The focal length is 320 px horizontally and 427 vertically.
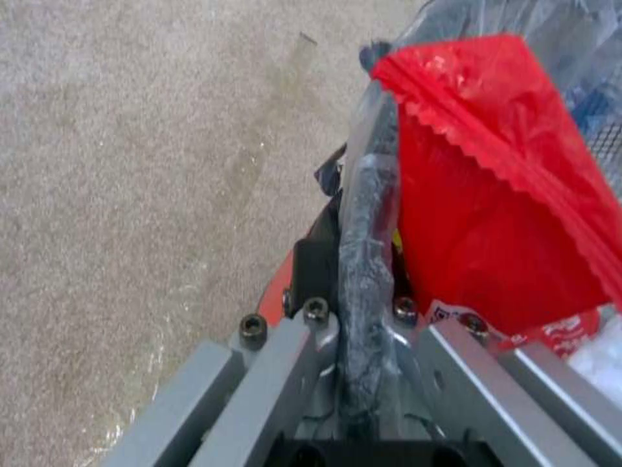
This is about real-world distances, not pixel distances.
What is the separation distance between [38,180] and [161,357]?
230 millimetres

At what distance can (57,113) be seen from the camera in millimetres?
433

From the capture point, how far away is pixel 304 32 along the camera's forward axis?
0.70 meters

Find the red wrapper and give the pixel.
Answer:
(493, 214)

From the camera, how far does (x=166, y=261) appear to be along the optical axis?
0.40m

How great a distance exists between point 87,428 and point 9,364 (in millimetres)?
91

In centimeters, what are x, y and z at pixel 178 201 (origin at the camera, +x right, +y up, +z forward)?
(-18.6, 3.3, 44.1)

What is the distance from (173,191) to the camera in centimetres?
44.5

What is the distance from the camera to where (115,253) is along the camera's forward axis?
1.269 ft

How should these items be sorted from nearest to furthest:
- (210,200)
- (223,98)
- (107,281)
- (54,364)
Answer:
(54,364) → (107,281) → (210,200) → (223,98)

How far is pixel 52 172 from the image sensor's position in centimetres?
39.9

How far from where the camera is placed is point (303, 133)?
578 mm

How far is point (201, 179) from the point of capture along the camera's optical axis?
1.533ft

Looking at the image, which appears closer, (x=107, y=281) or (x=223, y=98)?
(x=107, y=281)

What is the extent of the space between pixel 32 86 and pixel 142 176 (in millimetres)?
179

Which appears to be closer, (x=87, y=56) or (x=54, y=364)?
(x=54, y=364)

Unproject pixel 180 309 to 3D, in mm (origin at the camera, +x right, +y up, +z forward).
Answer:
(-161, -70, 387)

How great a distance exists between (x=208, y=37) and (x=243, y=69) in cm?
8.1
